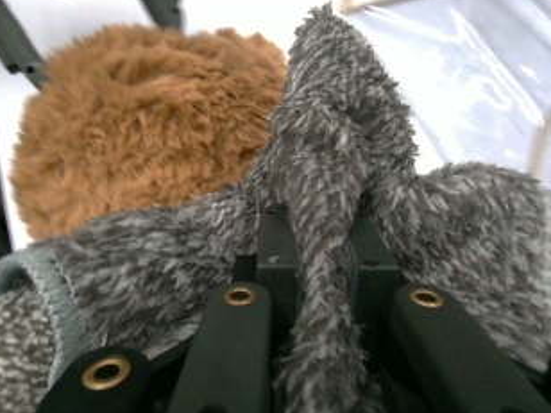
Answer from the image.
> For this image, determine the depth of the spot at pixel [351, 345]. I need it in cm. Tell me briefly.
Around 7.0 centimeters.
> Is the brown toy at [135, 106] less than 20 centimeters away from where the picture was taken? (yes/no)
Yes.
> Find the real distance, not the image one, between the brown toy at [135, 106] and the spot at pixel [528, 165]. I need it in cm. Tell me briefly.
About 27.0 centimeters, straight-line.
